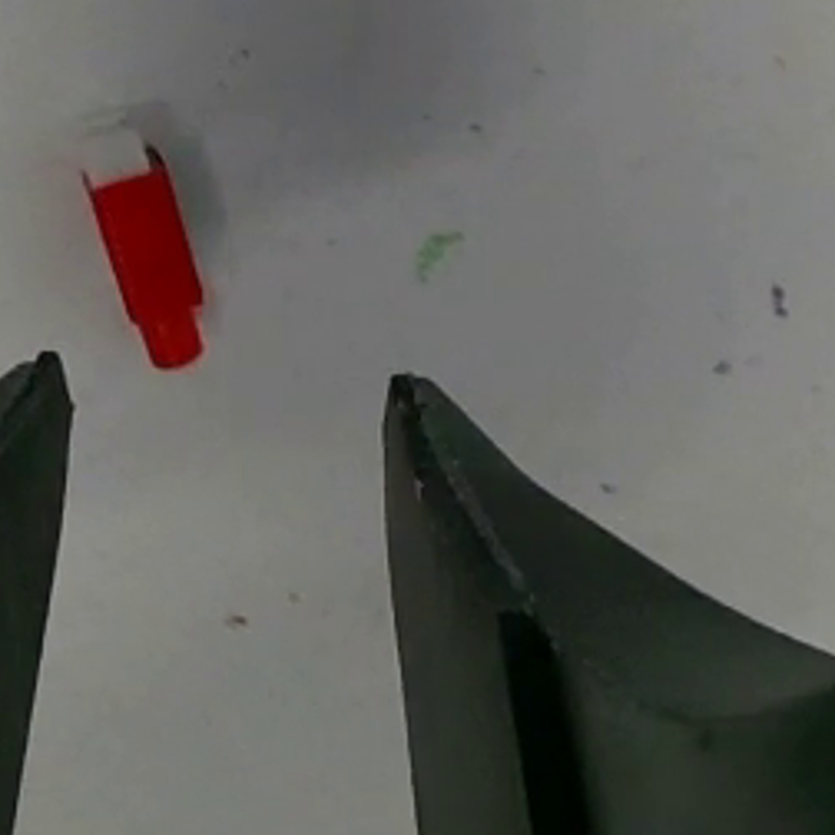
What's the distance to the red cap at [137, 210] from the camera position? 192 millimeters.
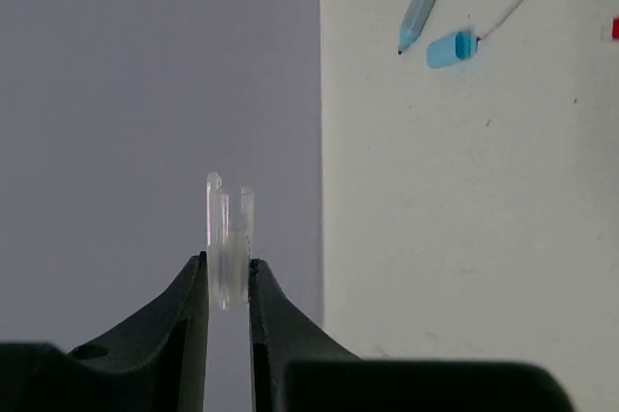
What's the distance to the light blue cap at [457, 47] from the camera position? 374 millimeters.
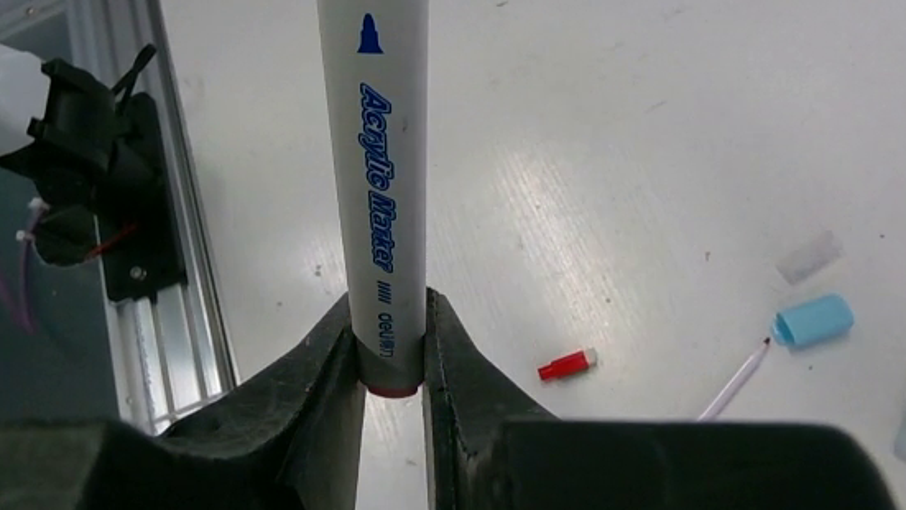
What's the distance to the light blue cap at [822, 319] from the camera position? 410 millimeters.
